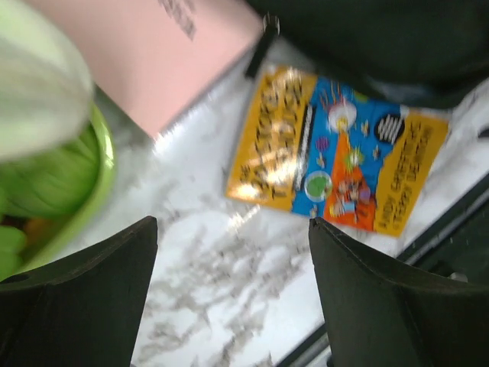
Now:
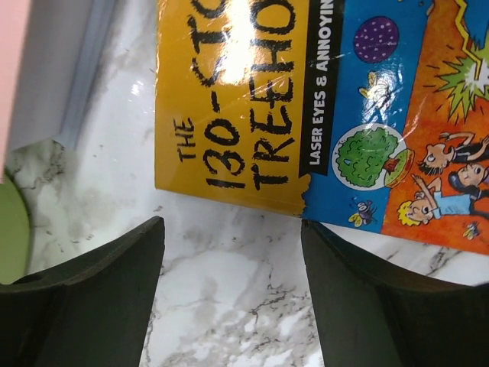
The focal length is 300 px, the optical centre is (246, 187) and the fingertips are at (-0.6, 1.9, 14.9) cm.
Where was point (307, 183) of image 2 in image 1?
[294, 197]
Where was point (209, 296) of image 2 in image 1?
[198, 238]
